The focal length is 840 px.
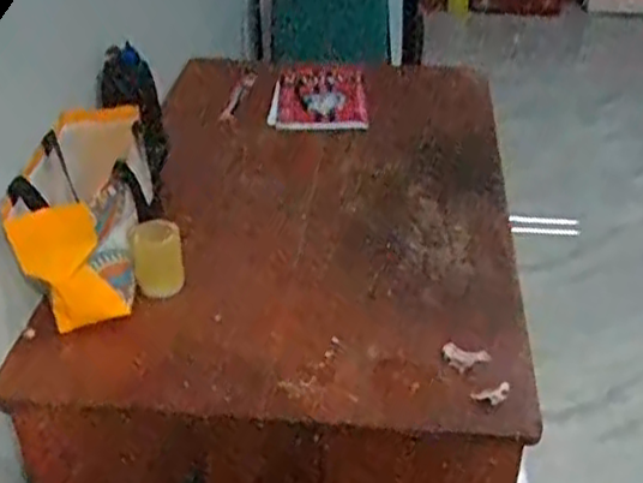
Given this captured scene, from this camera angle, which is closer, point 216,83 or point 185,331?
point 185,331

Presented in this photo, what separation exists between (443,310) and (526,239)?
1463mm

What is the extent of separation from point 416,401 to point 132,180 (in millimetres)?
459

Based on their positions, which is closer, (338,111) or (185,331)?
(185,331)

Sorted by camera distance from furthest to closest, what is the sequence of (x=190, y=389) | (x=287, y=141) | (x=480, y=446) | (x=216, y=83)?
1. (x=216, y=83)
2. (x=287, y=141)
3. (x=190, y=389)
4. (x=480, y=446)

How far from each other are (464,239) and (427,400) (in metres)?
0.321

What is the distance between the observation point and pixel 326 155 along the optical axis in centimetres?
144.1

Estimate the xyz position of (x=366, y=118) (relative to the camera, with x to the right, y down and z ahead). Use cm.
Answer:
(8.3, -22.6, 153.3)

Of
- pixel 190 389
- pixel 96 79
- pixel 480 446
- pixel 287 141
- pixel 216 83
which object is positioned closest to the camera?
pixel 480 446

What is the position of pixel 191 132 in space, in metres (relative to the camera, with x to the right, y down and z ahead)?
(-0.258, -0.215, 1.654)

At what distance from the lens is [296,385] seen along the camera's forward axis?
99.7 centimetres

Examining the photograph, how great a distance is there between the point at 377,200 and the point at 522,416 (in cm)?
51.5

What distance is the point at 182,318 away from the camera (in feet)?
3.852

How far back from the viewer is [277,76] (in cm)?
168.6

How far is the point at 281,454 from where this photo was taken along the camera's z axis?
1.054m

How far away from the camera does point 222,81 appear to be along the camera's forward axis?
169.4 centimetres

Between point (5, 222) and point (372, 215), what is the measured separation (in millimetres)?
614

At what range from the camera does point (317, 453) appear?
1.044 meters

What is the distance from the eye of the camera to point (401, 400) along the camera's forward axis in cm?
97.9

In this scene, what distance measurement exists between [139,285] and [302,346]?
0.243 m

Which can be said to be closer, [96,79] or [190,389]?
[190,389]

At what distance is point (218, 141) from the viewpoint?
5.161ft

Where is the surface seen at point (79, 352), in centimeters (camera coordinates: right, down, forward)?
(-31.7, 14.6, 109.5)
